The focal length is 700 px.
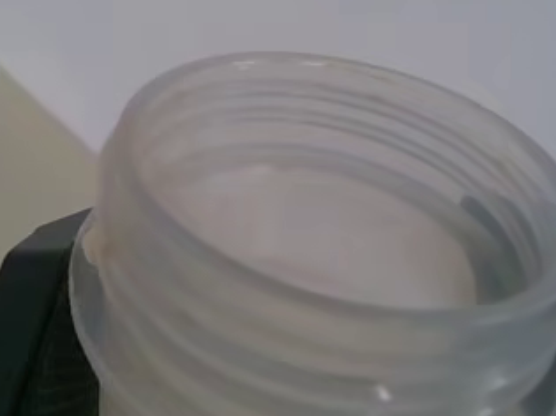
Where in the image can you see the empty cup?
(330, 270)

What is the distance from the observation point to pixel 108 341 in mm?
70

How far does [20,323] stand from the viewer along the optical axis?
0.213 ft

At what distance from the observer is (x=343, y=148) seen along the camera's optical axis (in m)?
0.09

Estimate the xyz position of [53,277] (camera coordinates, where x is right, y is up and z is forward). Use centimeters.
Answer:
(-2.3, -0.7, 6.9)

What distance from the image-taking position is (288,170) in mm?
85

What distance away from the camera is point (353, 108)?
8.4 centimetres

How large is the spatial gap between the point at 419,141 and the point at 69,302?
43 mm

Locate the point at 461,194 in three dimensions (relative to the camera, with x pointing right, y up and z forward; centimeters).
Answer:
(2.1, 0.2, 8.3)

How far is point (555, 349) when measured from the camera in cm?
7.6

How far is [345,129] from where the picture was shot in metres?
0.09

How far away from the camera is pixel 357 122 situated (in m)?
0.08
